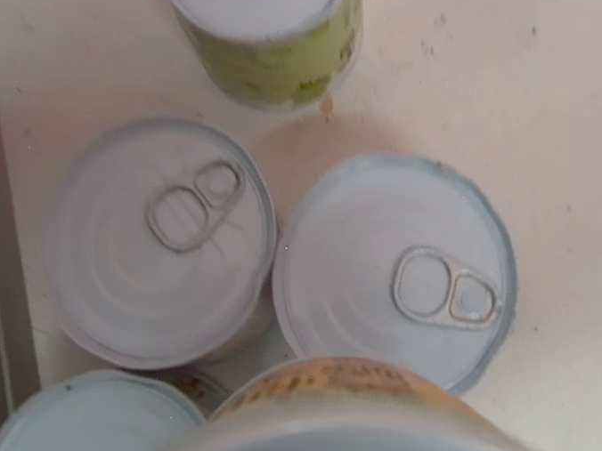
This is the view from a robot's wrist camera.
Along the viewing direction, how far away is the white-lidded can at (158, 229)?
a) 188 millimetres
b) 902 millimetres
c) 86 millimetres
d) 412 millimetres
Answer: a
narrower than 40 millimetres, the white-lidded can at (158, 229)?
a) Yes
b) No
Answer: b
